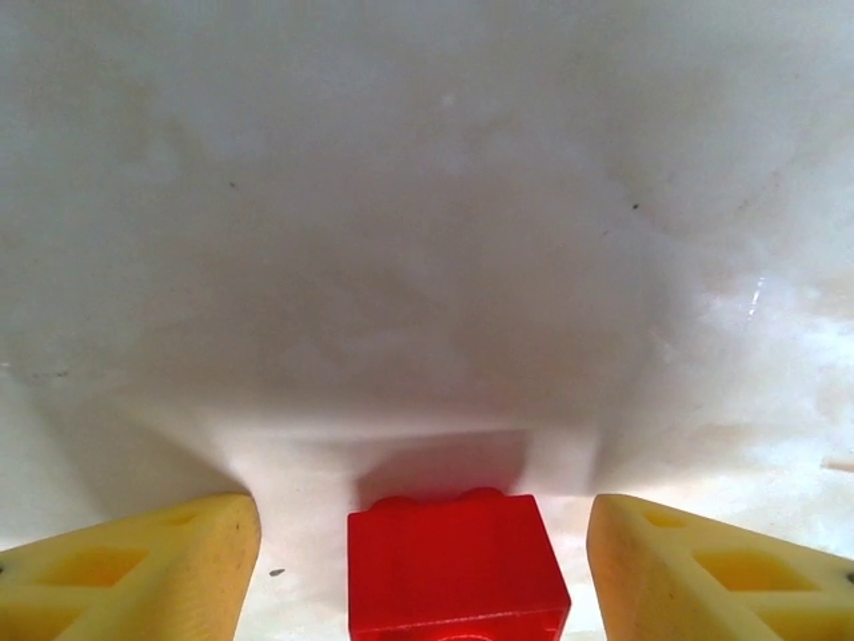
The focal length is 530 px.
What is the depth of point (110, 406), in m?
0.07
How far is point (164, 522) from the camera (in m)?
0.08
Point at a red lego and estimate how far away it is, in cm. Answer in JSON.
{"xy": [463, 568], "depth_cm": 7.9}
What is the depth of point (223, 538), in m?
0.08
